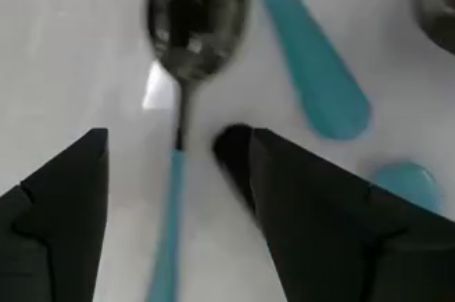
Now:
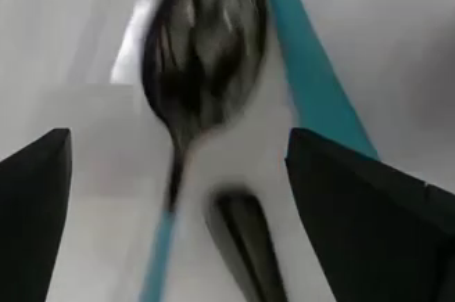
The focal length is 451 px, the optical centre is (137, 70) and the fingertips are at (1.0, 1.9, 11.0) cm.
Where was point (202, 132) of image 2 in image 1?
[202, 75]
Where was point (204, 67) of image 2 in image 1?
[195, 11]
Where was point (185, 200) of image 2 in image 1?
[192, 138]
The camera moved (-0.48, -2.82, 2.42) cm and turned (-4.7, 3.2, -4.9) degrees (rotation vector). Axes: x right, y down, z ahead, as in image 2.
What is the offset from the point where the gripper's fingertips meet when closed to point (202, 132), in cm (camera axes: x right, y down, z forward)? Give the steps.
Match in image 1: (202, 75)
Lens distortion: small
With the camera's turn undone = (202, 75) rotated by (4.7, -3.2, 4.9) degrees = (178, 43)
Parallax in y = 43 - 132 = -89 px
Pixels from centre = 43 - 70 = -27 px
Depth = (focal length * move down - pixels from centre * move ahead) / parallax = (451 * (-2.82) - (-27) * 2.42) / (-89) = (-1271.82 - (-65.34)) / (-89) = -1206.48 / (-89) = 13.6 cm
Right of the camera = (x - centre x) * depth / focal length = (202 - 137) * 13.6 / 451 = 2.0 cm
Down from the camera = (y - centre y) * depth / focal length = (132 - 70) * 13.6 / 451 = 1.9 cm
Offset = (right, down, depth) - fingertips = (2.0, 1.9, 13.6) - (1.0, 1.9, 11.0) = (1.0, 0.0, 2.6) cm
Between the fingers? no
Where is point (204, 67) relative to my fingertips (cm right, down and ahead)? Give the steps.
Match in image 1: (195, 11)
Lens distortion: small
With the camera's turn undone = (195, 11) rotated by (4.7, -3.2, 4.9) degrees = (177, -22)
Parallax in y = -22 - 67 = -89 px
Pixels from centre = -22 - 70 = -92 px
Depth = (focal length * move down - pixels from centre * move ahead) / parallax = (451 * (-2.82) - (-92) * 2.42) / (-89) = (-1271.82 - (-222.64)) / (-89) = -1049.18 / (-89) = 11.8 cm
Right of the camera = (x - centre x) * depth / focal length = (204 - 137) * 11.8 / 451 = 1.8 cm
Down from the camera = (y - centre y) * depth / focal length = (67 - 70) * 11.8 / 451 = -0.1 cm
Offset = (right, down, depth) - fingertips = (1.8, -0.1, 11.8) - (1.0, 1.9, 11.0) = (0.8, -2.0, 0.8) cm
Between the fingers? maybe
